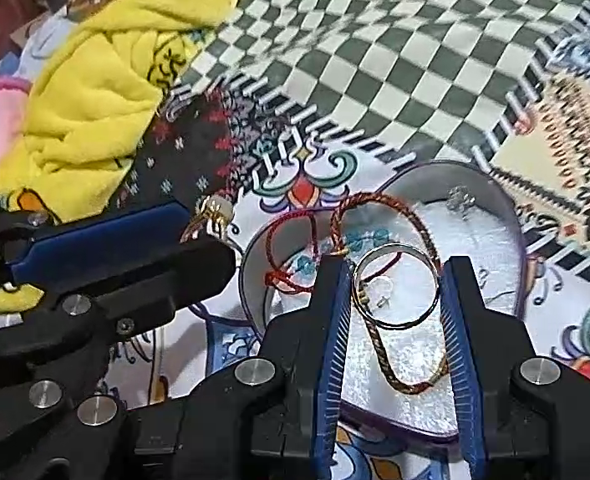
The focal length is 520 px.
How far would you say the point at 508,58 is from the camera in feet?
0.69

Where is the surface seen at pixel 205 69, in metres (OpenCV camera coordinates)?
(-0.066, -0.116, 0.345)

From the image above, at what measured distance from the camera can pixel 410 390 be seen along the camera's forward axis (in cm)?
16.2

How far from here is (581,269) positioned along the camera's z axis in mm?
176

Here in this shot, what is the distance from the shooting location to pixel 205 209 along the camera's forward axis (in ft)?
0.85

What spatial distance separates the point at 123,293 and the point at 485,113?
173 mm

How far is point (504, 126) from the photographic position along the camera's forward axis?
212 millimetres

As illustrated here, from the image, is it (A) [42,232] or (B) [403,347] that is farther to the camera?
(B) [403,347]

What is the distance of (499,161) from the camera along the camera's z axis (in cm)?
20.7

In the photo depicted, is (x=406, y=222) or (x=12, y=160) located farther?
(x=12, y=160)

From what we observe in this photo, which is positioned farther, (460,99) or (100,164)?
(100,164)

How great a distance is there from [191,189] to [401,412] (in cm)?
16.6

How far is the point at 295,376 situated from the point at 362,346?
92 millimetres

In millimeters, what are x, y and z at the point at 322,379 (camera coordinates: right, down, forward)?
(4, 24, 86)

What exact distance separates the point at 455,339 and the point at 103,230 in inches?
4.03

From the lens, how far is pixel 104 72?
441mm

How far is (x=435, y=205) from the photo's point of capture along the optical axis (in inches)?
7.56
